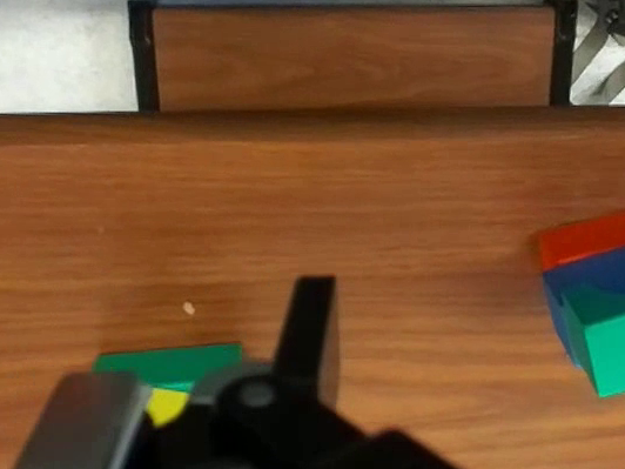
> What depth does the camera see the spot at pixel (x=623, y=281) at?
12.2 inches.
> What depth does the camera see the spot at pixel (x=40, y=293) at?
14.8 inches.
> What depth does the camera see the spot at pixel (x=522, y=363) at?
15.1 inches.
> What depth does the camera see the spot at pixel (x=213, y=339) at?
15.0 inches.
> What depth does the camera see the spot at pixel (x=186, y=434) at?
4.6 inches.
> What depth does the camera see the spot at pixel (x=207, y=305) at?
14.8 inches.
